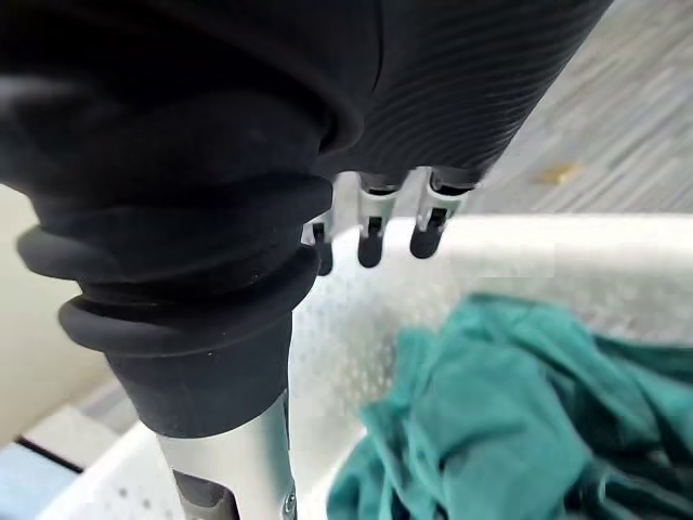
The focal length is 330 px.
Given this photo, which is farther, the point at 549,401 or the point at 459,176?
the point at 549,401

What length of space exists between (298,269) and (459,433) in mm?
155

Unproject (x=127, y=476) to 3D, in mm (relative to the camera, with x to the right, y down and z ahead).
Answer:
(-109, 105, 168)

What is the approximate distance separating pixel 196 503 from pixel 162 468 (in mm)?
129

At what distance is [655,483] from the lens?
0.14 meters

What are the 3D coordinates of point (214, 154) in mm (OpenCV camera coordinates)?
(-17, -17, 46)

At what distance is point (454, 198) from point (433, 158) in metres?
0.04

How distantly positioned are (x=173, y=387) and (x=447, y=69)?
7.8 cm

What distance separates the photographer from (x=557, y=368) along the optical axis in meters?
0.19

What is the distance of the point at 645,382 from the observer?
0.17 meters

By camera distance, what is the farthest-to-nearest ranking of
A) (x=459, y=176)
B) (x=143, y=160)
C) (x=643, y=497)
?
(x=643, y=497)
(x=459, y=176)
(x=143, y=160)

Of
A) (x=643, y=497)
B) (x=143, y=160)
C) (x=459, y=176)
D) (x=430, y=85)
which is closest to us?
(x=143, y=160)

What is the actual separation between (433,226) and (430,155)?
2.54 inches

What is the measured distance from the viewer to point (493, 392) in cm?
17.8

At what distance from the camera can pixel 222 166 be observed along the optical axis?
0.05 meters

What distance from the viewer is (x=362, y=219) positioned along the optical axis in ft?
0.50

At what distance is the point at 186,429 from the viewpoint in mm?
66

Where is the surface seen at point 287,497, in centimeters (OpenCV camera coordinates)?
(-1.4, 6.3, 9.1)

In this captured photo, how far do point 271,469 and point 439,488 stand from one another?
0.420 ft

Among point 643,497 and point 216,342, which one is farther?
point 643,497

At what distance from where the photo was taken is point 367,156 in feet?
0.28

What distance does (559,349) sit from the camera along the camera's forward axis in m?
0.19
